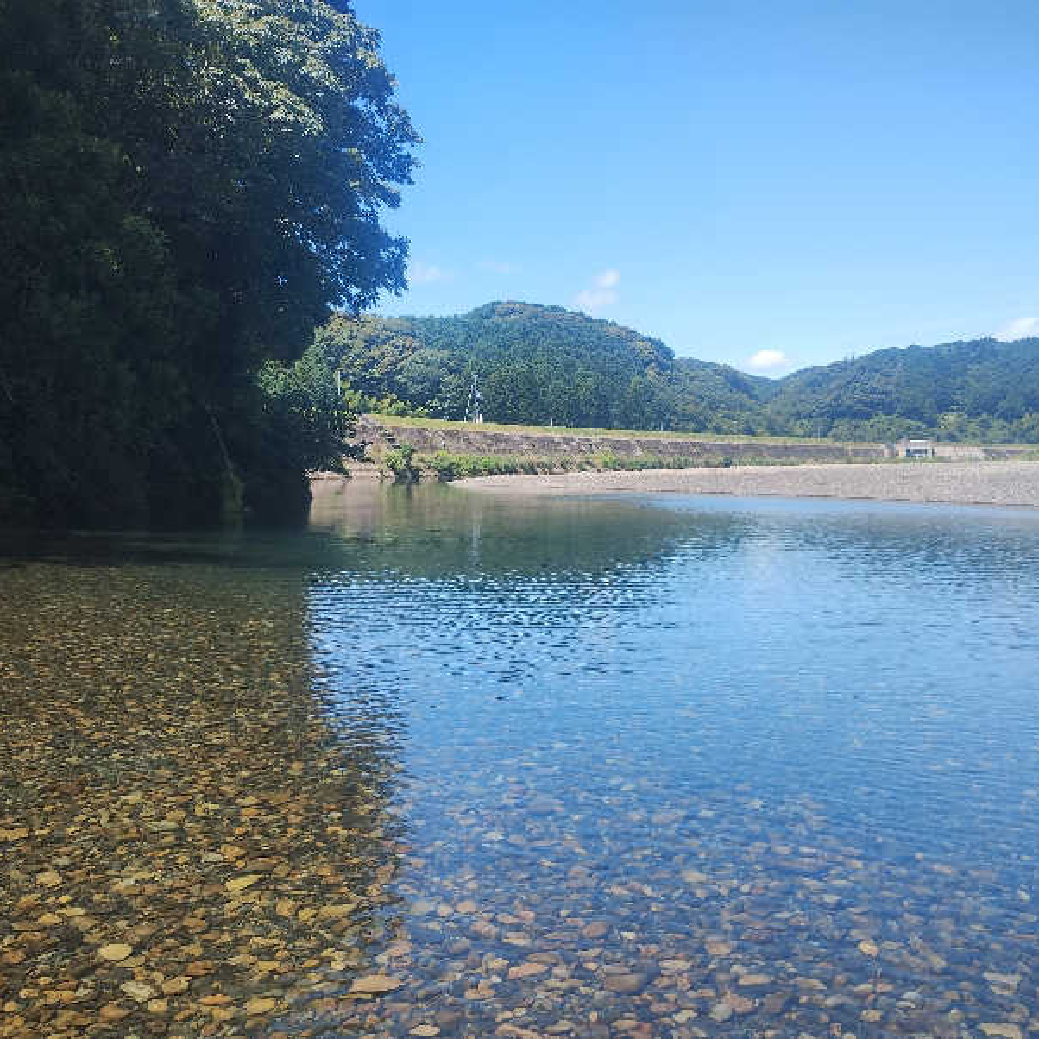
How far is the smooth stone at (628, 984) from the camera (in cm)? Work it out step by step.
Edges: (604, 982), (646, 983)
Physical span: about 21.9 cm
Apparent span = sqrt((646 - 604)^2 + (983 - 982)^2) = 42 px
Focal length: about 1040 px
Depth = focal length * physical span / apparent span = 1040 * 21.9 / 42 = 542.3 cm
